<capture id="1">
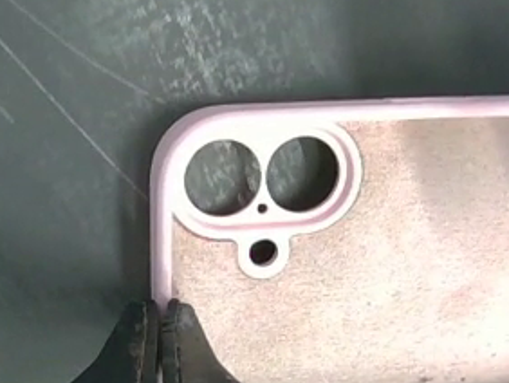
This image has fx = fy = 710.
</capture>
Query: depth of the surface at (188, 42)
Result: 143 mm, roughly.
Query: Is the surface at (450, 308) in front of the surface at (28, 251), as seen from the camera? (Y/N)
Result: N
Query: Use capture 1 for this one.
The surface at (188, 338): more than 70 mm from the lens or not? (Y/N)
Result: Y
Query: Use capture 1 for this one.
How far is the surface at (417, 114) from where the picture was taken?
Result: Somewhere near 162 mm.
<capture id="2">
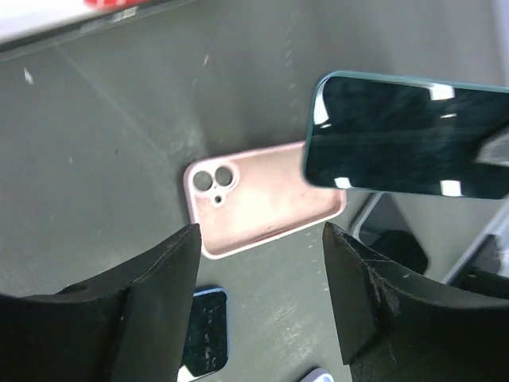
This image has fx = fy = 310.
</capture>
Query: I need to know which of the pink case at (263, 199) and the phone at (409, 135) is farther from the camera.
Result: The pink case is deeper.
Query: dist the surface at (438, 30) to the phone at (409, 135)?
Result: About 298 mm apart.
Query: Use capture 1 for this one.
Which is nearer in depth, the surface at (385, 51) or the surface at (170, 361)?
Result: The surface at (170, 361) sits closer.
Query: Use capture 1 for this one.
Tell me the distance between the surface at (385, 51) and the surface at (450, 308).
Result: Close to 65 mm.
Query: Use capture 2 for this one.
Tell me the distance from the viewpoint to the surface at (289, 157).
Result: Close to 278 mm.
